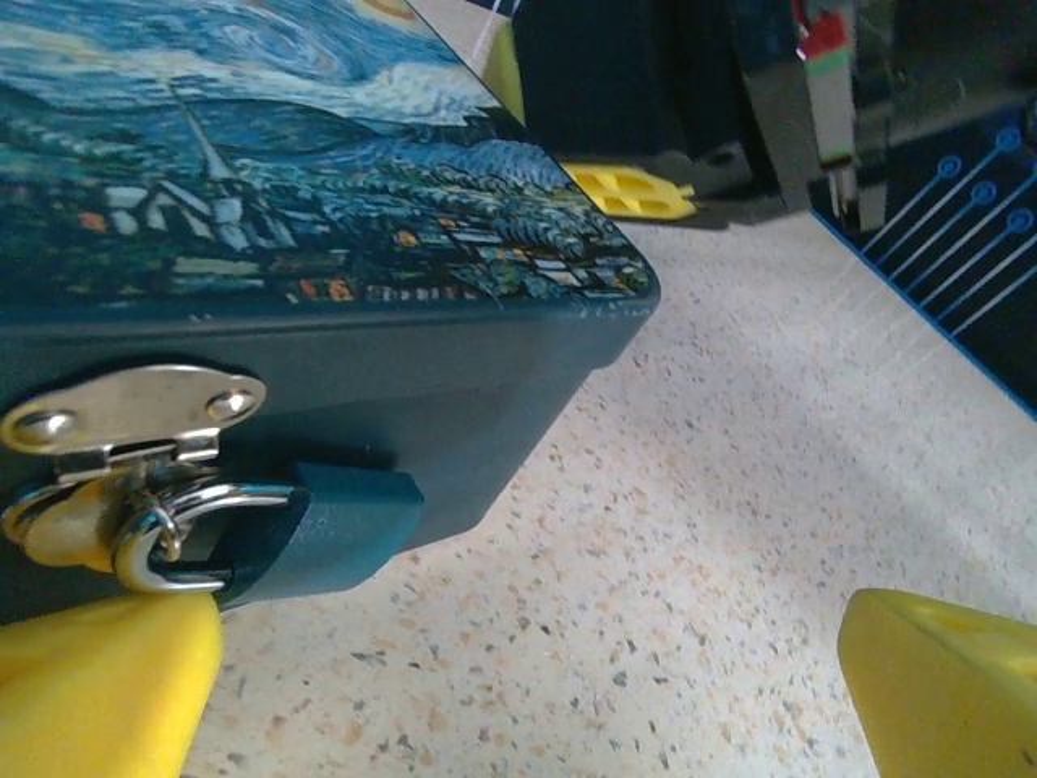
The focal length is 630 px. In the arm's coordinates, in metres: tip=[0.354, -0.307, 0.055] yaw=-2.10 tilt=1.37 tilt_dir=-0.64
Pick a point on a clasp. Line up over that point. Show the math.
Clasp: at (132, 414)
Spot straight below the gripper: (416, 724)
Gap right in the picture ≈ -0.055 m
Gap up in the picture ≈ -0.002 m
Picture right, in the arm's axes = (cos(yaw), sin(yaw)) = (cos(-2.10), sin(-2.10)) = (-0.505, -0.863)
Picture up, in the arm's axes = (-sin(yaw), cos(yaw)) = (0.863, -0.505)
Move = gap right × picture right + gap up × picture up = -0.055 × (-0.505, -0.863) + (-0.002) × (0.863, -0.505) = (0.026, 0.048) m
New position = tip + move = (0.354, -0.307) + (0.026, 0.048) = (0.380, -0.259) m
Distance to move = √(0.026² + 0.048²) = 0.055 m
Lined up already (within 0.02 m)? 0.055 ≥ 0.02, so no
